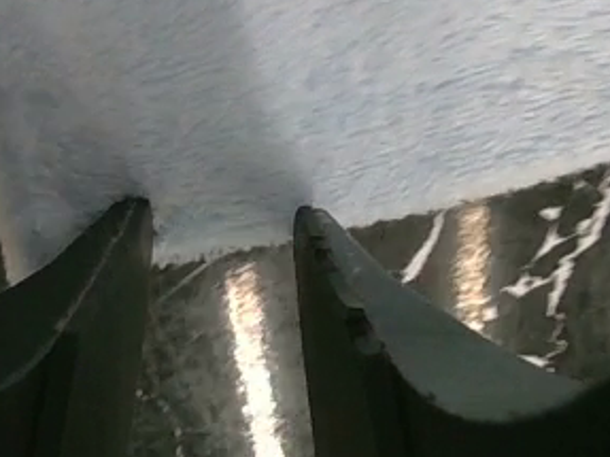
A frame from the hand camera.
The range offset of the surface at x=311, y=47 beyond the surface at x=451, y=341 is 56 millimeters.
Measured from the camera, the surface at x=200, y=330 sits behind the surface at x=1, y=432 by 117 millimeters.
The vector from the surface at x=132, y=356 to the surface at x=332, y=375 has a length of 50 millimeters.
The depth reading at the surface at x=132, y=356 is 147 millimeters.
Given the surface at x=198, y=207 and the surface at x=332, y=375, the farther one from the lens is the surface at x=198, y=207.
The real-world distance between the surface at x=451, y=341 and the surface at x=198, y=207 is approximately 80 millimeters.
